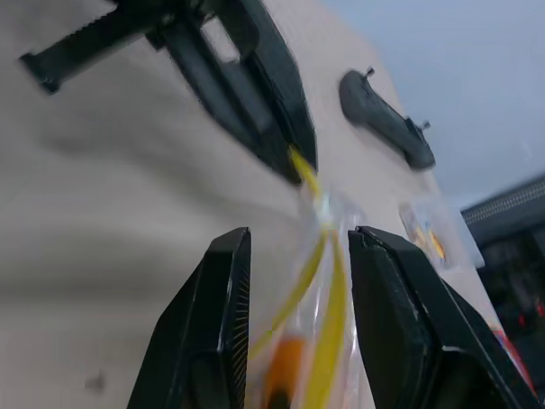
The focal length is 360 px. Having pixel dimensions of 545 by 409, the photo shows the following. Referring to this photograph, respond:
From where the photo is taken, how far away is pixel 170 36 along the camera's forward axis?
0.13 meters

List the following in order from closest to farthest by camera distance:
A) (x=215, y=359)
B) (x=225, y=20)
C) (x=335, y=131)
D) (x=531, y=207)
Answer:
(x=215, y=359)
(x=225, y=20)
(x=335, y=131)
(x=531, y=207)

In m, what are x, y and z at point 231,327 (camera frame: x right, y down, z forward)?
(-0.007, 0.022, 0.063)

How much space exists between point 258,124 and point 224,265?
0.06 metres

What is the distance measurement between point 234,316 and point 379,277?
1.17 inches

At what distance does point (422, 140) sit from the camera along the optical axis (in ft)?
1.82

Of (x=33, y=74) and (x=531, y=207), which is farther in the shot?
(x=531, y=207)

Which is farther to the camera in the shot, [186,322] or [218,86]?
[218,86]

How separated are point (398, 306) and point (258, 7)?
0.343ft

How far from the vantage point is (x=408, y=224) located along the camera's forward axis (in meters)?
0.45

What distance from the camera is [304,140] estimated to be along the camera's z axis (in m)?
0.12

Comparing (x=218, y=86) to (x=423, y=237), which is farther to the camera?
(x=423, y=237)

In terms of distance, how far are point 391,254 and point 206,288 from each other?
1.55 inches

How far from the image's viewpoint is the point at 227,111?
0.13 meters

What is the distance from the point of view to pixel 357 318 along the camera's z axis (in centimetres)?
8.9

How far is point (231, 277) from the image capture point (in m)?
0.07

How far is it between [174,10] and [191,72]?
0.02m

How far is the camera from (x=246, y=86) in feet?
0.40

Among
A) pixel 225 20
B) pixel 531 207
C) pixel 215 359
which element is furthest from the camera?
pixel 531 207

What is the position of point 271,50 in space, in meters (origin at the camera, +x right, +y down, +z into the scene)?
(0.000, -0.051, 0.118)

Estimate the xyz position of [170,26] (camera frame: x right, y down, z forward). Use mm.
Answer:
(-38, -67, 131)

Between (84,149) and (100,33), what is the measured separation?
71 millimetres

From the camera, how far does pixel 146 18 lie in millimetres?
129
